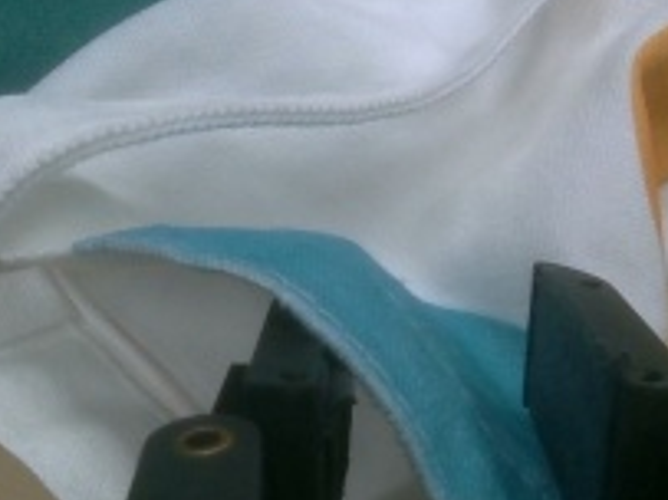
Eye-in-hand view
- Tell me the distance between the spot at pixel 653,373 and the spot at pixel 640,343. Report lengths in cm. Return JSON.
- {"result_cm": 0.6}
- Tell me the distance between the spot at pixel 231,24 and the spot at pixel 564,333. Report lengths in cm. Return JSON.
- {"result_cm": 12.4}
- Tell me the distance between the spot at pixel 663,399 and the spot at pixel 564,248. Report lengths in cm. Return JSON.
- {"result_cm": 8.4}
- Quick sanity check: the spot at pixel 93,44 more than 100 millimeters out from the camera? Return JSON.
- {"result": true}
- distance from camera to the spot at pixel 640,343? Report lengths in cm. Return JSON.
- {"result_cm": 7.7}
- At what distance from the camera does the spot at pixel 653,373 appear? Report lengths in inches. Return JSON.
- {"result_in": 2.8}
